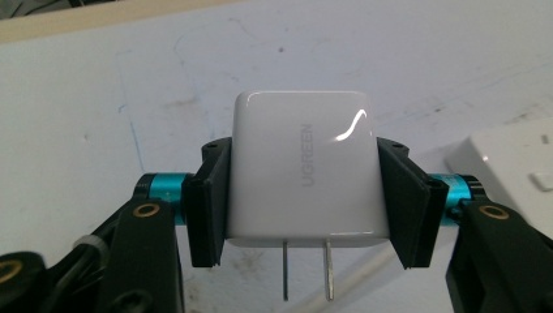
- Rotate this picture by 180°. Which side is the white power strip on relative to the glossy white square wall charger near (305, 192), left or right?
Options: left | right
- left
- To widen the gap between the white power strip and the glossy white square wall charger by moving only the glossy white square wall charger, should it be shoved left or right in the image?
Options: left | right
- left
